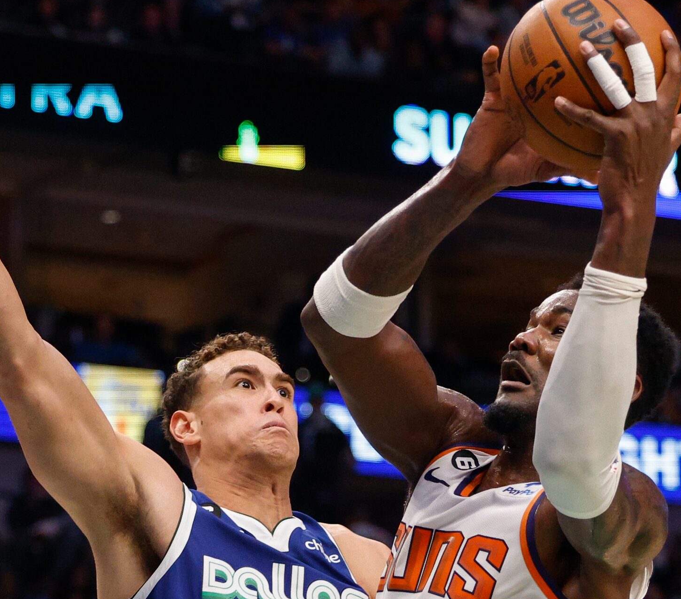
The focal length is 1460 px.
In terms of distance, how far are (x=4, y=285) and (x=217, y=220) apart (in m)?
13.9

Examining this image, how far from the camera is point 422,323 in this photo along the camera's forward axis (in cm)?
1726

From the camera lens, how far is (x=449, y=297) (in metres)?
18.7

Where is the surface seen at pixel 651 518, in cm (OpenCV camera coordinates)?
(64, 45, 299)

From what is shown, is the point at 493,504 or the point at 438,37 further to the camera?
the point at 438,37

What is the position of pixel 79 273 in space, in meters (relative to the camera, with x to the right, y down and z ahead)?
(-3.15, -0.32, 17.55)

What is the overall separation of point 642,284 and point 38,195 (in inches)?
538

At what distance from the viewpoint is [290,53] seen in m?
13.3

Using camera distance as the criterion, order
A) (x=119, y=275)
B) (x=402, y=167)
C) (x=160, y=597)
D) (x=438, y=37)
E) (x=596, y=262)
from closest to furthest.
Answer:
(x=596, y=262)
(x=160, y=597)
(x=402, y=167)
(x=438, y=37)
(x=119, y=275)

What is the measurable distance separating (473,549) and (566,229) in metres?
13.9

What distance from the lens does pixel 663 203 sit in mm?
14000

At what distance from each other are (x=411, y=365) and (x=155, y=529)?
2.42ft

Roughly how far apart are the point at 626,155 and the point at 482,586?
1.00 meters

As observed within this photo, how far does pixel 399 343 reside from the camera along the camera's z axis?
3568mm

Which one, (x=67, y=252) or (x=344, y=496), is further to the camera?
(x=67, y=252)

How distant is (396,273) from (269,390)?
2.15 ft

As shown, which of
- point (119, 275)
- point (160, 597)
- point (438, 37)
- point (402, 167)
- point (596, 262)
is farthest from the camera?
point (119, 275)

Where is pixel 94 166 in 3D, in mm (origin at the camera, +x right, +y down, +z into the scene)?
(-2587, -1403, 15320)

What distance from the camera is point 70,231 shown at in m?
16.8

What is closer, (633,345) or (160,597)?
(633,345)

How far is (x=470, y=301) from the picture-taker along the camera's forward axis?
1886cm

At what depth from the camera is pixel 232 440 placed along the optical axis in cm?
374

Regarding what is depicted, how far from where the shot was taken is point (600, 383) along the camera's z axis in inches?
106
